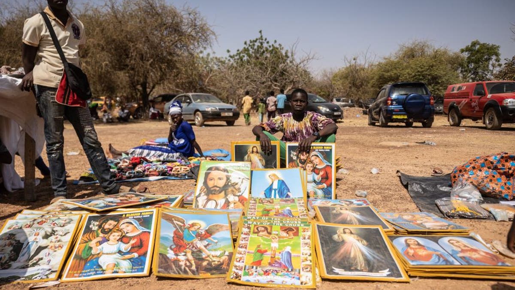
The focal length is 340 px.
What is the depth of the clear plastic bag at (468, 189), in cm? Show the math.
Endpoints: (450, 194), (483, 199)
Actual span: about 34.2 cm
Apparent span = sqrt((483 - 450)^2 + (199 - 194)^2) = 33 px
Depth = focal length * actual span / apparent span = 340 * 34.2 / 33 = 352.4 cm
